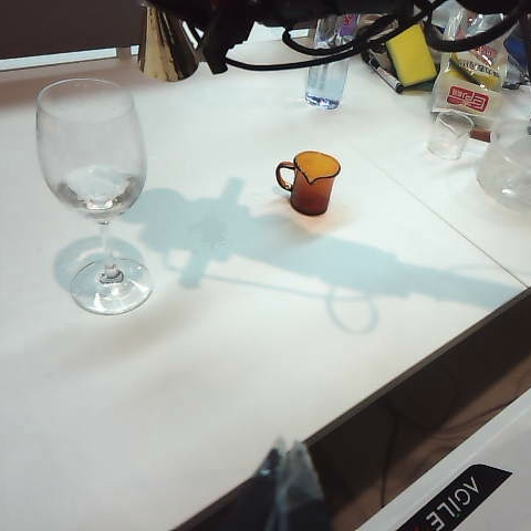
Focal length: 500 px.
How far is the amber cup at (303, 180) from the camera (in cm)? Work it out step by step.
Actual span ≈ 7.4 cm
Endpoints: (295, 208), (313, 152)
Span in the image = √((313 - 295)² + (208 - 152)²) = 59 px
Depth = focal length · actual span / span in the image = 500 · 7.4 / 59 = 62.7 cm
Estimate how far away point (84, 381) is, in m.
0.429
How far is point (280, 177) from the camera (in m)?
0.655
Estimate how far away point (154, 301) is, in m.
0.502
